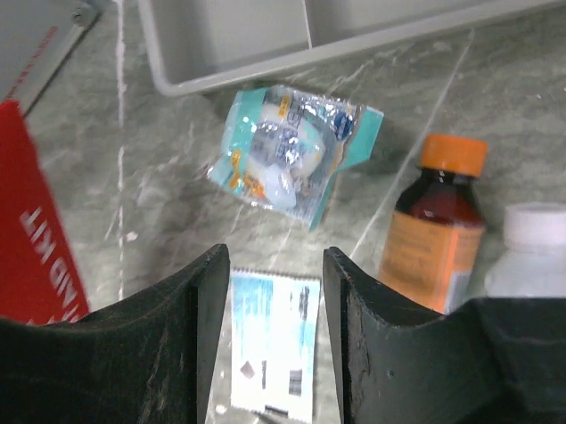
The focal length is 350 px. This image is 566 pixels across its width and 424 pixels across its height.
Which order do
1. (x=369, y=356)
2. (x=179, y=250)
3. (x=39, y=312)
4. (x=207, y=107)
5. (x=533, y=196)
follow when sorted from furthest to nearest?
(x=179, y=250) → (x=207, y=107) → (x=533, y=196) → (x=39, y=312) → (x=369, y=356)

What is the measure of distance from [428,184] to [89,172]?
8.93 inches

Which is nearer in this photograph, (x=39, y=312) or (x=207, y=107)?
(x=39, y=312)

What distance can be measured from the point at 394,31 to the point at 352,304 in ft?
0.434

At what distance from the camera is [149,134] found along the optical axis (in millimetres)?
236

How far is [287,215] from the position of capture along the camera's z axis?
8.62 inches

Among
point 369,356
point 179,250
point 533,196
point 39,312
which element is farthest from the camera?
point 179,250

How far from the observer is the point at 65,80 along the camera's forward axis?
0.246 meters

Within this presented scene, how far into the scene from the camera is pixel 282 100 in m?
0.197

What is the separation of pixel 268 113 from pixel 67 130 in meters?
0.157

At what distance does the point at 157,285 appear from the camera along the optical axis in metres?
0.100

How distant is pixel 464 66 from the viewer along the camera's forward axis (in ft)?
0.597

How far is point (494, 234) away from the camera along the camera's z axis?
0.191m

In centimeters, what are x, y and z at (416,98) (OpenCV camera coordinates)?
(7.4, -6.3, 19.0)

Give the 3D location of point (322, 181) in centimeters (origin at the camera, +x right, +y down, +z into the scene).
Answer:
(2.3, -1.8, 20.3)

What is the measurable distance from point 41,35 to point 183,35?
0.090 meters

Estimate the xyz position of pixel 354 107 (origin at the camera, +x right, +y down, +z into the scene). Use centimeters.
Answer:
(3.9, -5.8, 19.1)

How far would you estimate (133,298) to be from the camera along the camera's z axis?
9.0 cm

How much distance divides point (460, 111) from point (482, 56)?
0.096ft

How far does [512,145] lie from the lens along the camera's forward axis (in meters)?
0.182

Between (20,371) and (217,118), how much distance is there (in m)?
0.197

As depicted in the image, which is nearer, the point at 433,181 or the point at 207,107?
the point at 433,181

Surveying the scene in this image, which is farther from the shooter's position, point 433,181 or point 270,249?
point 270,249
